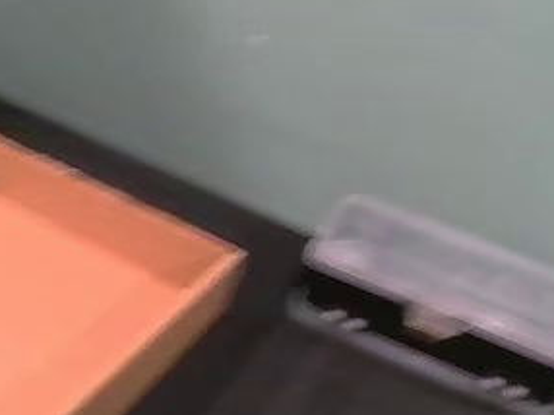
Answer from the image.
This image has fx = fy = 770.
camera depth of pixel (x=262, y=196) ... 87 cm
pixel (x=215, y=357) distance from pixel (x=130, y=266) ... 8 cm
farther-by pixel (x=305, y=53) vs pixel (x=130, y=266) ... 34 cm
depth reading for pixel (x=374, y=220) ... 49 cm
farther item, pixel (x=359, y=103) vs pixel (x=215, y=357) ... pixel (x=359, y=103)
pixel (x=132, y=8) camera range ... 85 cm
